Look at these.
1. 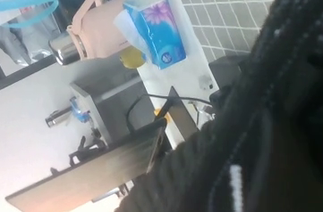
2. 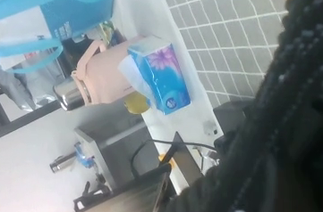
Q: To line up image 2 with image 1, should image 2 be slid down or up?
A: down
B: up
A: B: up
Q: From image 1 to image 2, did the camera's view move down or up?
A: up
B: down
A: A: up
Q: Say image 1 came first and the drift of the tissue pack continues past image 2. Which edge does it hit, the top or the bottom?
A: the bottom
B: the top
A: A: the bottom
